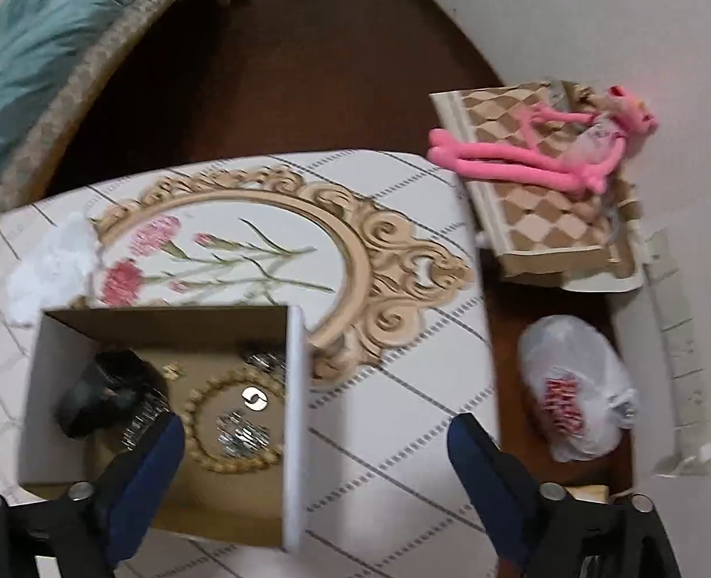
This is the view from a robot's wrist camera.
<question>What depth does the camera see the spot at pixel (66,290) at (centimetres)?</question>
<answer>23.5 centimetres.</answer>
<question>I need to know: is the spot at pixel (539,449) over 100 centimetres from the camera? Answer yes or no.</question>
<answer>No.</answer>
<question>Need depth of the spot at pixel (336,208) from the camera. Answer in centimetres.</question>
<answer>27.9 centimetres.</answer>
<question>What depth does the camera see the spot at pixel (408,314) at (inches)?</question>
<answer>9.6 inches.</answer>
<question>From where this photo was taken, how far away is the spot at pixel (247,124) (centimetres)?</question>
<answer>94.9 centimetres.</answer>
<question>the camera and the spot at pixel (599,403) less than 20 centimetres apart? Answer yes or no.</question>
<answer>No.</answer>
